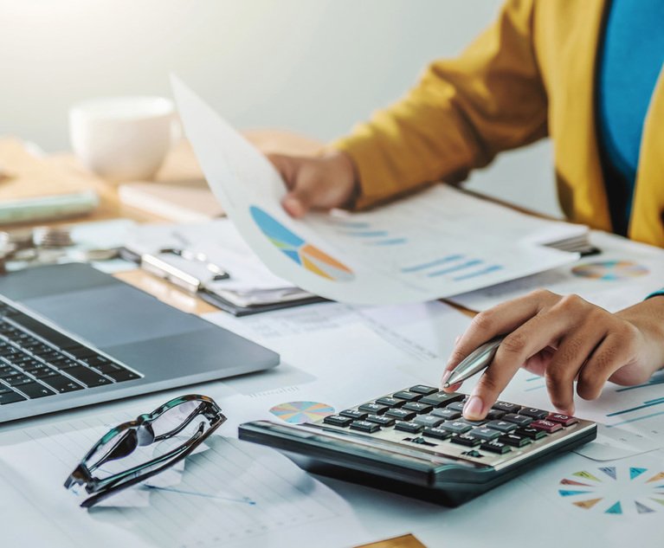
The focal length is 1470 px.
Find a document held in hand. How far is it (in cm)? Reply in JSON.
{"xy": [370, 240], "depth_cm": 119.1}
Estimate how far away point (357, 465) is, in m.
0.75
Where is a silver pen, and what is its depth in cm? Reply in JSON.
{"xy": [474, 362], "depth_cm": 82.9}
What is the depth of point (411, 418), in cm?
80.5
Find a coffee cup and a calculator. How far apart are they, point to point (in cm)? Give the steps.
Coffee cup: at (123, 135), depth ≈ 143.0 cm
Calculator: at (426, 444), depth ≈ 77.3 cm
Offset in the image plane ≈ 33.9 cm
Depth offset = 143.0 - 77.3 = 65.7 cm
Straight-line distance = √(offset in the image plane² + depth offset²) = √(33.9² + 65.7²) = 73.9 cm
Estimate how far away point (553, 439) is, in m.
0.79
